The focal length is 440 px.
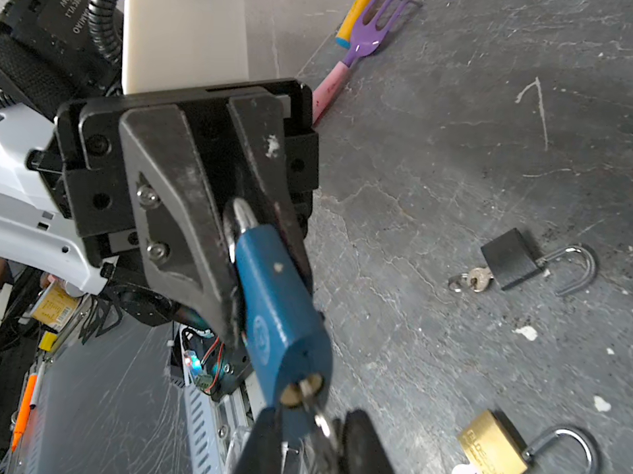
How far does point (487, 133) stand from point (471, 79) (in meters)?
0.065

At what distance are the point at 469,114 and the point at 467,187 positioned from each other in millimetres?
71

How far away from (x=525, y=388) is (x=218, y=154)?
23.4 centimetres

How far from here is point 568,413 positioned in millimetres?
266

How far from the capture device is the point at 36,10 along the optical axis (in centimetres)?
19.1

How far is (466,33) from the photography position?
1.415 feet

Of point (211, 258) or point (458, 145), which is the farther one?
point (458, 145)

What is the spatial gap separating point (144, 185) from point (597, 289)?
264 millimetres

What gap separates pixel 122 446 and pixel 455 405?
42.9cm

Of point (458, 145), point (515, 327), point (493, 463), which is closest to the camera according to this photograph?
point (493, 463)

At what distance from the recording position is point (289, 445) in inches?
4.15

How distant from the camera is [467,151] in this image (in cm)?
37.8

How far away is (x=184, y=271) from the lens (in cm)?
15.5

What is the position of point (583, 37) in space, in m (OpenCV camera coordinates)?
(0.214, -0.151, 0.339)

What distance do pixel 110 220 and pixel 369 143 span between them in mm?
340

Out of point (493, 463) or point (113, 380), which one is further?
point (113, 380)

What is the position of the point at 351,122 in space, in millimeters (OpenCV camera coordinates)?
(41, -128, 507)

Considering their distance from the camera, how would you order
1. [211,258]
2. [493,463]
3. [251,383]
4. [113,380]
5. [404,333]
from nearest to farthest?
[211,258] → [493,463] → [404,333] → [251,383] → [113,380]

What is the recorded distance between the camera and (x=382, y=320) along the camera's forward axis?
0.374 meters

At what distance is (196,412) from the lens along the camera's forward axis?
0.491 meters

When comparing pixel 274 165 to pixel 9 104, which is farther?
pixel 9 104

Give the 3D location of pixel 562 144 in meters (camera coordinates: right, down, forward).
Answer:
(0.180, -0.065, 0.321)

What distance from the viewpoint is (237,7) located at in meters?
0.153
